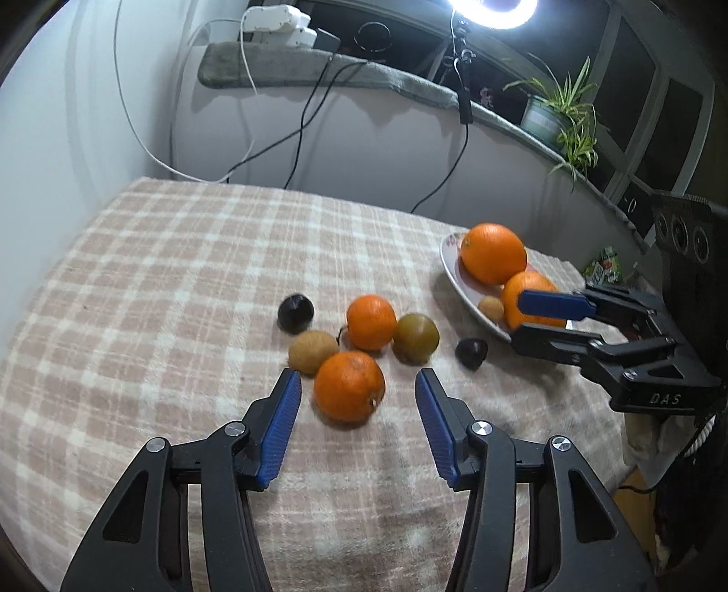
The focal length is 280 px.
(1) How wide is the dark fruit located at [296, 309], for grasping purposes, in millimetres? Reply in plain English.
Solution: The width across the dark fruit located at [296, 309] works out to 23 millimetres.
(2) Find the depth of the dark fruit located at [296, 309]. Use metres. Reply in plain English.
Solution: The estimated depth of the dark fruit located at [296, 309] from the camera is 0.177 metres.
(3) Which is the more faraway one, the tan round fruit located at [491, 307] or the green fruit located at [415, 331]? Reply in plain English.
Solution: Depth comparison of the tan round fruit located at [491, 307] and the green fruit located at [415, 331]: the farther is the tan round fruit.
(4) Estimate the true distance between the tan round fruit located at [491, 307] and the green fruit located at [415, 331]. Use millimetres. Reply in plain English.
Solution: Taking depth into account, the tan round fruit located at [491, 307] and the green fruit located at [415, 331] are 95 millimetres apart.
